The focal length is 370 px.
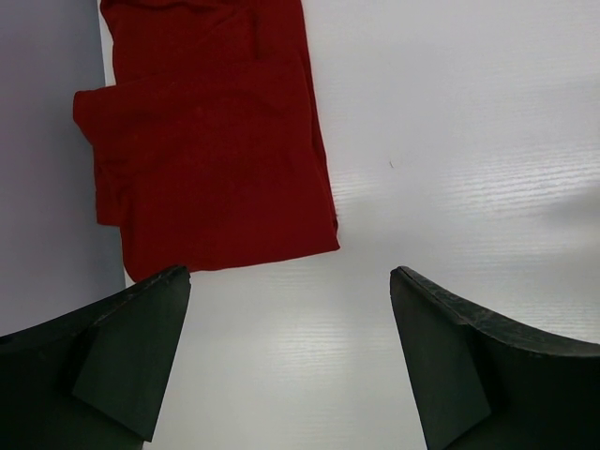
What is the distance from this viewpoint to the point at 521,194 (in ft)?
1.068

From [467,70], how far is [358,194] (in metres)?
0.147

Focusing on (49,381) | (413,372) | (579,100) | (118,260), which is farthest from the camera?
(118,260)

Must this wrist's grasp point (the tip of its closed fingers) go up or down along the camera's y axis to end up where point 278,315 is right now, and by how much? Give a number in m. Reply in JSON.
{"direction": "down", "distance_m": 0.068}

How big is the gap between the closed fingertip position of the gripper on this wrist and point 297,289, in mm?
212

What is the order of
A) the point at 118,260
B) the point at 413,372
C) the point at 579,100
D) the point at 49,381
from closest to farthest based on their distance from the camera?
the point at 49,381
the point at 413,372
the point at 579,100
the point at 118,260

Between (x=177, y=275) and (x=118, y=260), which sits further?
(x=118, y=260)

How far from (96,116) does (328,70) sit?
0.710 ft

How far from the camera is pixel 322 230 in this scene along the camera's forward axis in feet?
1.078

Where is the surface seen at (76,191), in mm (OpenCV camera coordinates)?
(-221, -38, 356)

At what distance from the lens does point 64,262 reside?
338mm

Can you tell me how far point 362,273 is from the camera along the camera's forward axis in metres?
0.348

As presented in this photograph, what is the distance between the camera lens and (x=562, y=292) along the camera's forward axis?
32.5 centimetres

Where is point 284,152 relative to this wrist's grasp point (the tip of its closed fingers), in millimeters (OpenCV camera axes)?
(-10, -86, 179)

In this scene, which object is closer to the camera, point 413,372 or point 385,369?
point 413,372

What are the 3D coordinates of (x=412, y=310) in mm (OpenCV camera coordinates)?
(36, 26, 120)

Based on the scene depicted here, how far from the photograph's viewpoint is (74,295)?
34.8 centimetres

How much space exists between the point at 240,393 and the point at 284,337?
0.075 meters

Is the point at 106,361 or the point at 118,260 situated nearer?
the point at 106,361

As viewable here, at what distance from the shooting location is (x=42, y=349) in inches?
2.71

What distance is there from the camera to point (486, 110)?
1.071 ft

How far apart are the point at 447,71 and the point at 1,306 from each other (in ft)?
1.371

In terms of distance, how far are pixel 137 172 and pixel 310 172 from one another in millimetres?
166

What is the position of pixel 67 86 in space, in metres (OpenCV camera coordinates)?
(-0.228, -0.139, 0.352)

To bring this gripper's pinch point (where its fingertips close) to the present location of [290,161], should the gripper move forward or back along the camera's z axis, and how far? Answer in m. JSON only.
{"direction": "forward", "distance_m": 0.179}

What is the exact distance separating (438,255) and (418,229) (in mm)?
30

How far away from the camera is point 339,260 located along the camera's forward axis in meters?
0.351
